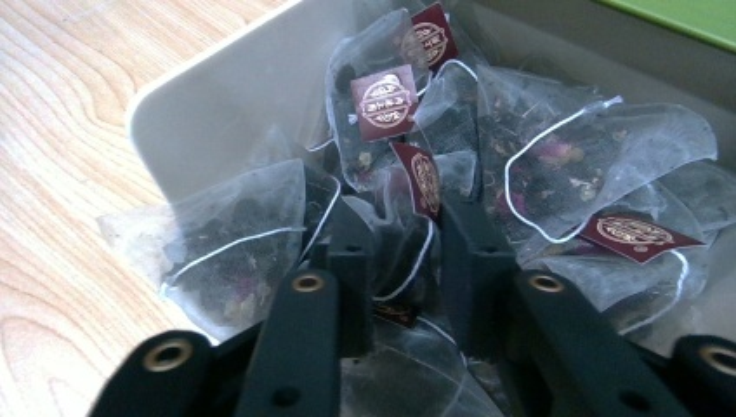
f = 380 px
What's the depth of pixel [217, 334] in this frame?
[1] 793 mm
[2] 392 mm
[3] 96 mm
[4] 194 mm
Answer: [3] 96 mm
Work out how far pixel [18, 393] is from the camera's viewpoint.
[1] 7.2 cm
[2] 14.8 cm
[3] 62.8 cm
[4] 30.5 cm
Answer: [2] 14.8 cm
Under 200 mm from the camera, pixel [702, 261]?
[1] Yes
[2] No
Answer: [1] Yes
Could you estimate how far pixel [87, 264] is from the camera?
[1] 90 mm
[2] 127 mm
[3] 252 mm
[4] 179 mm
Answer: [4] 179 mm
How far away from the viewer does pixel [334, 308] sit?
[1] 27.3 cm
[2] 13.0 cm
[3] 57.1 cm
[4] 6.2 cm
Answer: [4] 6.2 cm
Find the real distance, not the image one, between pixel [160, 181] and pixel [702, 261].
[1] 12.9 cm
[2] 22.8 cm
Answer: [1] 12.9 cm
